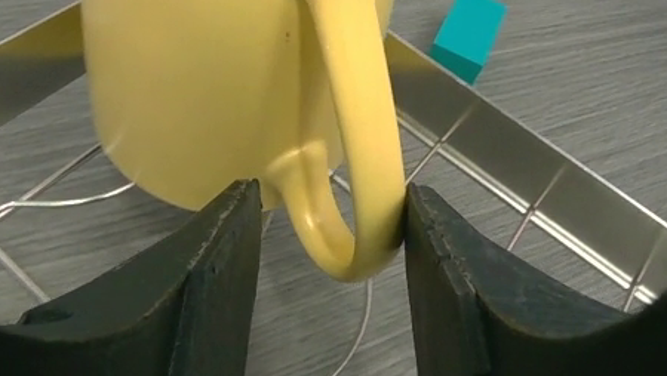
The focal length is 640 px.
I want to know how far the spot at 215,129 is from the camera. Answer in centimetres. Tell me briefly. Roughly 14.9 centimetres from the viewpoint.
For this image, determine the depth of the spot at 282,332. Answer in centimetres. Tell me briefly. Its depth is about 22.1 centimetres.
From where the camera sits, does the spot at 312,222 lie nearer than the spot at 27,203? Yes.
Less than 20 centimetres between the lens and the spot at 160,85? Yes.
